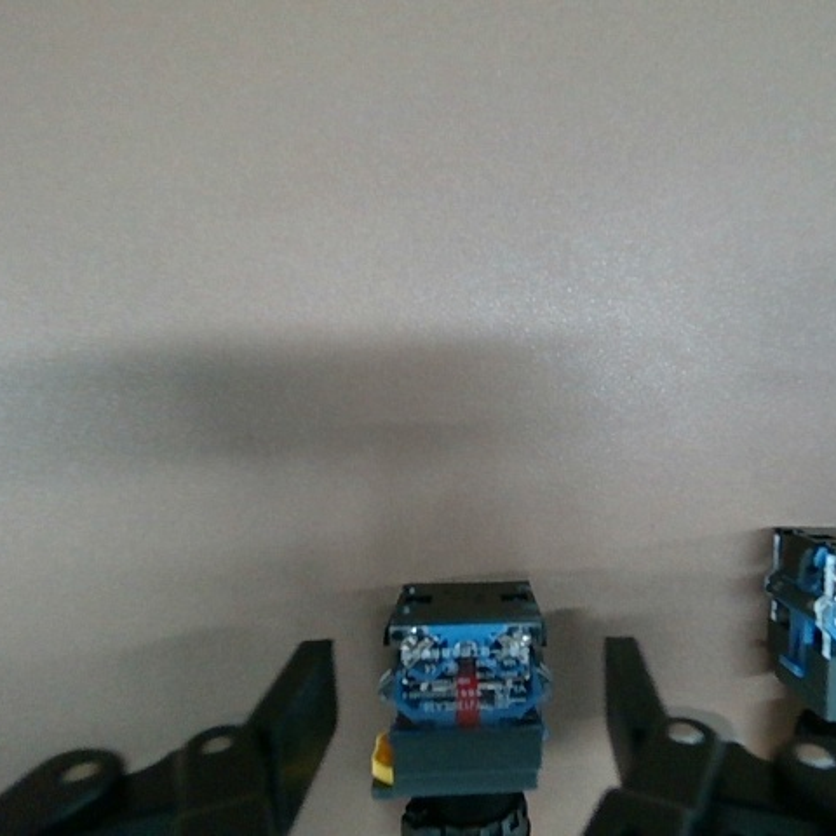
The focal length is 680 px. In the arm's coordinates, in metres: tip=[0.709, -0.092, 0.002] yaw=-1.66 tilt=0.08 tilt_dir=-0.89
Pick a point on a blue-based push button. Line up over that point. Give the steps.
Blue-based push button: at (465, 669)
Spot straight below the gripper: (468, 666)
Offset right in the image ≈ -0.001 m
Offset up in the image ≈ 0.008 m
Image right, in the arm's axes = (cos(yaw), sin(yaw)) = (cos(-1.66), sin(-1.66)) = (-0.089, -0.996)
Image up, in the arm's axes = (-sin(yaw), cos(yaw)) = (0.996, -0.089)
Move = offset right × image right + offset up × image up = -0.001 × (-0.089, -0.996) + 0.008 × (0.996, -0.089) = (0.008, 0.000) m
Goal = tip + move = (0.709, -0.092) + (0.008, 0.000) = (0.717, -0.092) m
Distance to move = √(0.008² + 0.000²) = 0.008 m
Lined up before the move (within 0.02 m)? 0.008 < 0.02, so yes
